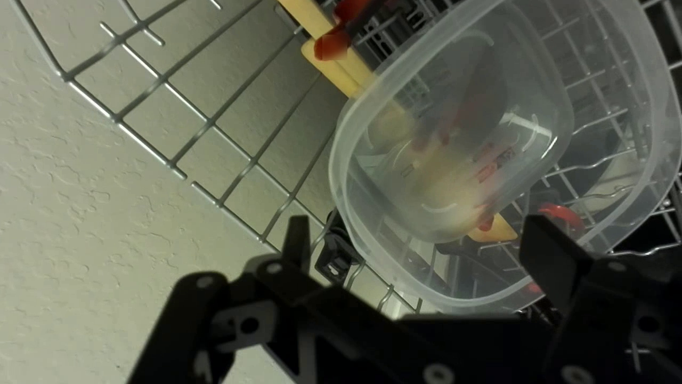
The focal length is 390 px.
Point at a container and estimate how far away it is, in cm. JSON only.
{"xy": [510, 123], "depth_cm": 26.3}
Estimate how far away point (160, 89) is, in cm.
39.1
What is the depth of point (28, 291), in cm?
28.6
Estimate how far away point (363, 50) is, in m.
0.327
